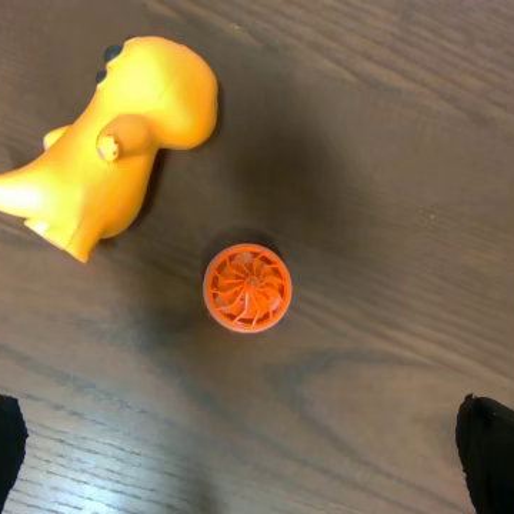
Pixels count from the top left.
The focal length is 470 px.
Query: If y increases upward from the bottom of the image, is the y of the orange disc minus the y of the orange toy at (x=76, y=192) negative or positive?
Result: negative
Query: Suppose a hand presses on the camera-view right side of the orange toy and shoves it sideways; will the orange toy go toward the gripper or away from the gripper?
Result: away from the gripper
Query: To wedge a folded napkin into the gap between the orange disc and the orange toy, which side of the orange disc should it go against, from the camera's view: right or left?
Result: left
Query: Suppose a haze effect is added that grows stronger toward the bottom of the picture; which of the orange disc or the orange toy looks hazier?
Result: the orange disc
